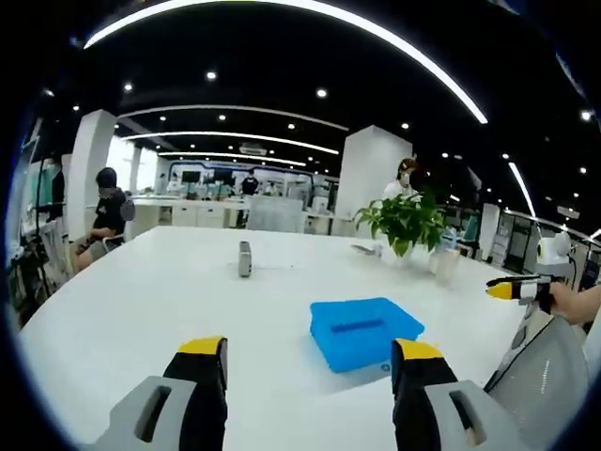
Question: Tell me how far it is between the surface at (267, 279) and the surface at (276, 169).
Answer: 4.889 m.

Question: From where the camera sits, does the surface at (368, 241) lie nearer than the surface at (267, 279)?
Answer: No.

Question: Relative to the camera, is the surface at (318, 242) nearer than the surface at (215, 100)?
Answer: Yes.

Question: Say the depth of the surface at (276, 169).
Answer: 4.880 m.

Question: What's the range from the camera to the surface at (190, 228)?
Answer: 0.936 m.

